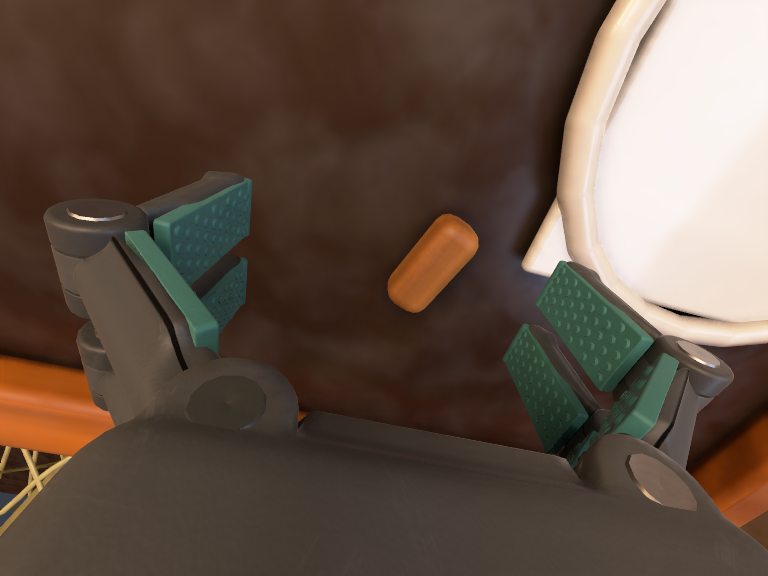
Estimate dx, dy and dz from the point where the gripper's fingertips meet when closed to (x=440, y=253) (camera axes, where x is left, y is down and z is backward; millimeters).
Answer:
(-23, -14, -29)

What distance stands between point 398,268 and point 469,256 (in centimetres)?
3.8

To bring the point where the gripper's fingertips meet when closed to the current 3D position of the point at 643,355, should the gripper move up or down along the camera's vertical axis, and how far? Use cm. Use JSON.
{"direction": "down", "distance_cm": 2.1}

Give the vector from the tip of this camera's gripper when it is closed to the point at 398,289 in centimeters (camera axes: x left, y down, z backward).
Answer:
(-0.3, 0.3, -4.1)

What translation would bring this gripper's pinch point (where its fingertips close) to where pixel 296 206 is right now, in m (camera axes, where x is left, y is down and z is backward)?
(0.050, -0.040, -0.043)

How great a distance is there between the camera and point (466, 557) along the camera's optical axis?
0.095 ft

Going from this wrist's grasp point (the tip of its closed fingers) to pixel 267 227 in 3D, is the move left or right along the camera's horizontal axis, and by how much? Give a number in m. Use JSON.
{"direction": "left", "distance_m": 0.067}

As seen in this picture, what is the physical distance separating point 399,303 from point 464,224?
0.052 metres

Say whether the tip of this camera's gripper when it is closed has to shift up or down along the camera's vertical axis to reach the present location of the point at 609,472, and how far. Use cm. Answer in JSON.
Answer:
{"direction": "down", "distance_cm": 2.7}

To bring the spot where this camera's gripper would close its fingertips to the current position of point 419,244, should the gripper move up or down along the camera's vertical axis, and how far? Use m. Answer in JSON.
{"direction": "up", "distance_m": 0.020}

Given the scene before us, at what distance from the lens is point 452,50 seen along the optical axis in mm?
138

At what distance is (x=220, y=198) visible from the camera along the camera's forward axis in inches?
3.60

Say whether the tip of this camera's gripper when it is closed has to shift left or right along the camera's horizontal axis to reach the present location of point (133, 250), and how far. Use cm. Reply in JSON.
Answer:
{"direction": "left", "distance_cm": 5.2}

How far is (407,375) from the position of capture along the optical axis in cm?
23.1

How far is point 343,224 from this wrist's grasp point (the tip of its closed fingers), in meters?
0.063

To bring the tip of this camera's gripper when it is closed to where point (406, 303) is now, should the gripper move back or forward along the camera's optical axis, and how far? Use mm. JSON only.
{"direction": "forward", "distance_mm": 44}

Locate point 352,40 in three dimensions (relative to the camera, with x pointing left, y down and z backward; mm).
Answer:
(13, -102, -137)

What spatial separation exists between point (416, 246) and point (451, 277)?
2.4 centimetres

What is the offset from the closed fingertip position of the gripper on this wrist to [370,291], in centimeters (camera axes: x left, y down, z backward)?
(1.2, 0.5, -6.8)

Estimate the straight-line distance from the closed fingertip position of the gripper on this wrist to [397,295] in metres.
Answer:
0.043
